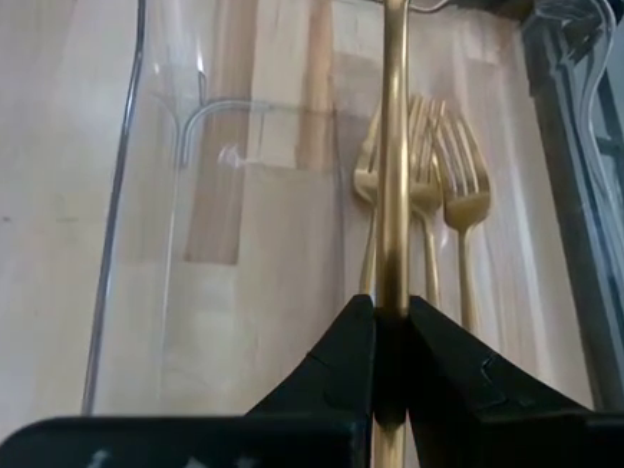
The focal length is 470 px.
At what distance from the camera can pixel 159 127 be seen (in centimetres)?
22.6

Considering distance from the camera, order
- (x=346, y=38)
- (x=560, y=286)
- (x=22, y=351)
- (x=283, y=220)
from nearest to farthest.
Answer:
(x=22, y=351), (x=283, y=220), (x=560, y=286), (x=346, y=38)

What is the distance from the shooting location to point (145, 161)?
218 mm

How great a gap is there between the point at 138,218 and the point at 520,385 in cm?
17.9

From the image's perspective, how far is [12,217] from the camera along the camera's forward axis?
196 mm

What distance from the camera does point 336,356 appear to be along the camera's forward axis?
2.91 inches

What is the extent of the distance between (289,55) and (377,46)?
57mm

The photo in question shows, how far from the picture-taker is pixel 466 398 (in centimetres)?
6.2

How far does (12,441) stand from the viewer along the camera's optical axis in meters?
0.04

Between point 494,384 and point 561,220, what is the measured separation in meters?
0.23

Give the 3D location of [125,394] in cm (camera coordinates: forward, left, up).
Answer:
(18.1, 7.0, -6.0)

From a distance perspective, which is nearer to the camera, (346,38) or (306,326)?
(306,326)

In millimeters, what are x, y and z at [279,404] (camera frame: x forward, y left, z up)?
(61, 4, -22)

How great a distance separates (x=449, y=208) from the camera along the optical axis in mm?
230

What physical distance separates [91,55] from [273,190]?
0.354 ft

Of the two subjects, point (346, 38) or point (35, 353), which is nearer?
point (35, 353)

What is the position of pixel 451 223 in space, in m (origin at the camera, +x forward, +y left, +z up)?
(0.231, -0.071, 0.006)

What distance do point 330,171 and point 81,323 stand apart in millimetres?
130

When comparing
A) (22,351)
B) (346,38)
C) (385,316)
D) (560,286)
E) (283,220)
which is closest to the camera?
(385,316)

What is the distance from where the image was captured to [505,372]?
67mm

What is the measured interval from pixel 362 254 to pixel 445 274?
45mm

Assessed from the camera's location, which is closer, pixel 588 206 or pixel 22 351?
pixel 22 351

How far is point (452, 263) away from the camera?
0.23 metres
